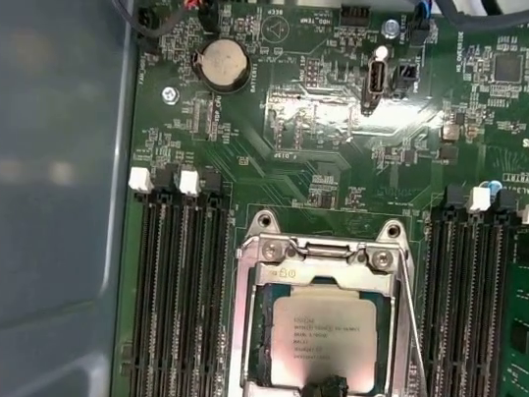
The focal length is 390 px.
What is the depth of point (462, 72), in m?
0.170
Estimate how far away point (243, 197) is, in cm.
17.2
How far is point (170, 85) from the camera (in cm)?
17.4
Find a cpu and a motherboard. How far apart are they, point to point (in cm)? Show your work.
Cpu: pixel (319, 329), depth ≈ 16.2 cm
Motherboard: pixel (309, 128), depth ≈ 17.2 cm
Gap across the image ≈ 8.7 cm
Depth gap = 17.2 - 16.2 = 1.0 cm
Straight-line distance = sqrt(gap across the image^2 + depth gap^2) = sqrt(8.7^2 + 1.0^2) = 8.8 cm
